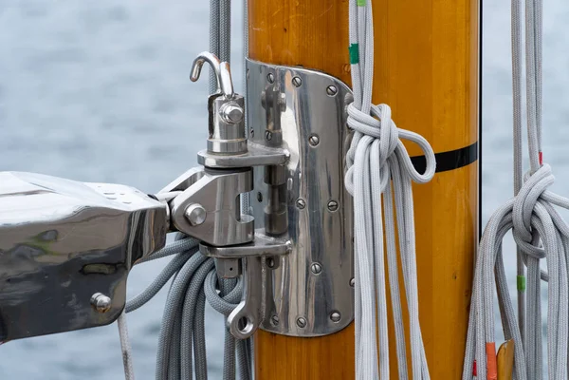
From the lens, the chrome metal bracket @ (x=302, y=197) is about 1.85 m away.
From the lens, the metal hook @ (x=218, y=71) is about 1.83 m away.
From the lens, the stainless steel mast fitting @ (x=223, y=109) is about 1.80 m away.
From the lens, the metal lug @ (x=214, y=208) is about 1.81 m away.
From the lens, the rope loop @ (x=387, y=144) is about 1.71 m away.
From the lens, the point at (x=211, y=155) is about 1.81 m away.
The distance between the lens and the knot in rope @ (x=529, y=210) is 1.88 m.
